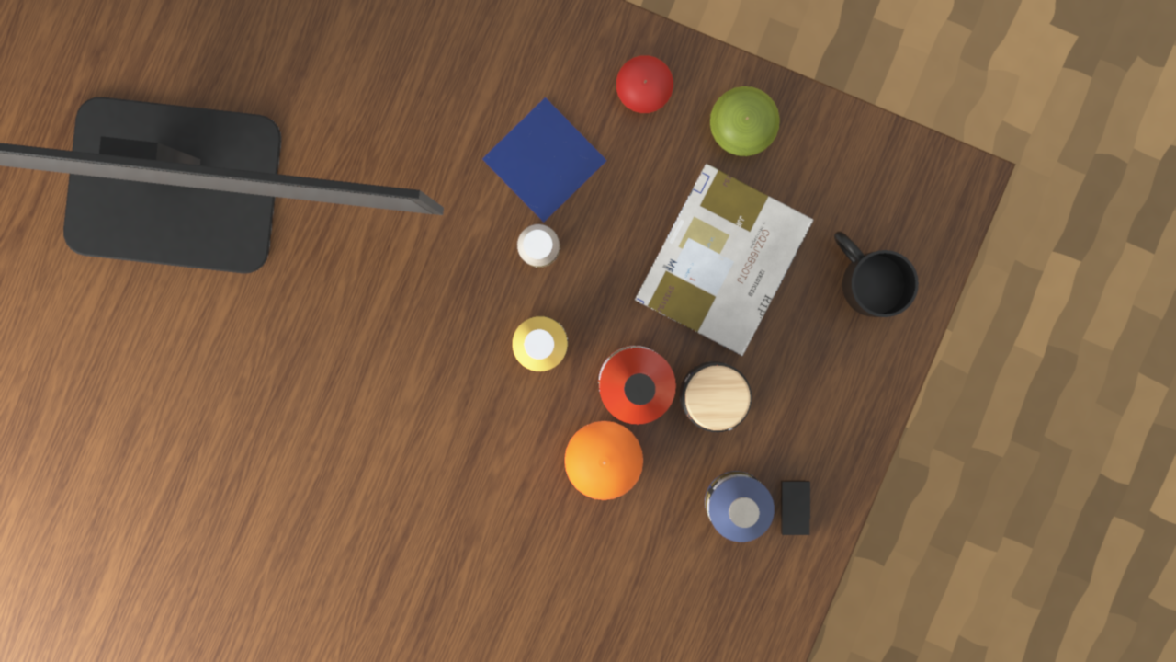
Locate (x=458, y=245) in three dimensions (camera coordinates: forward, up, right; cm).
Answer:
(273.2, 9.1, -13.8)

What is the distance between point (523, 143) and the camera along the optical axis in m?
2.73

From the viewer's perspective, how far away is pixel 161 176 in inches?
93.40

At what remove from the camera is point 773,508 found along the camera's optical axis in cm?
262.9

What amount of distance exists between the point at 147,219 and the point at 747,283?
64.1cm

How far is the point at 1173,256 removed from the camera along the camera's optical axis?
345.7 cm

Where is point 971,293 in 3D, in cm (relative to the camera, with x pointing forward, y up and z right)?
(345.8, 5.0, 51.8)

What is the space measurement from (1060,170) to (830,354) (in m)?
0.85

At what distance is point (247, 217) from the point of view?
8.931 feet

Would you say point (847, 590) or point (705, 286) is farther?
point (847, 590)

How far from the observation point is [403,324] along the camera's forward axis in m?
2.73

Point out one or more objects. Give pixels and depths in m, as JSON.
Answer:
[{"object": "monitor", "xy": [181, 211], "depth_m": 2.722}, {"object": "bottle", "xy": [637, 384], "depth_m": 2.432}]

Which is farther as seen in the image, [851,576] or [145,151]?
[851,576]

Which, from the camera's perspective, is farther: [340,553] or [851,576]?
[851,576]

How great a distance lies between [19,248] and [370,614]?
0.54 meters

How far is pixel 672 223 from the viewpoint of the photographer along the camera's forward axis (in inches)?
107.57

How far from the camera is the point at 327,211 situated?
2.73 metres

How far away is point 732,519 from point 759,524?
0.04 metres
